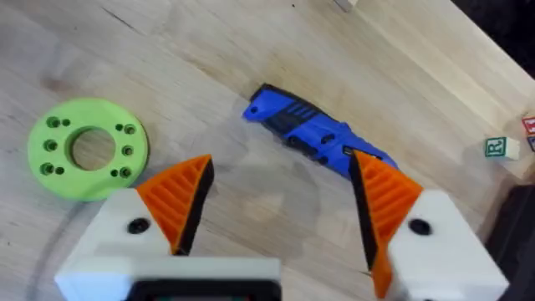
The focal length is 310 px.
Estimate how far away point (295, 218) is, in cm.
34.4
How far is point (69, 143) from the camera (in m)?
0.259
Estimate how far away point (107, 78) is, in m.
0.286
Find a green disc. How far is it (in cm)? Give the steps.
Position in the image: (84, 114)
Opposite edges: (87, 98), (87, 201)
Size in the image = 201 − 98 = 103 px
True size ≈ 8.7 cm
Depth = focal length × true size ÷ size in the image = 310 × 8.7 ÷ 103 = 26.2 cm
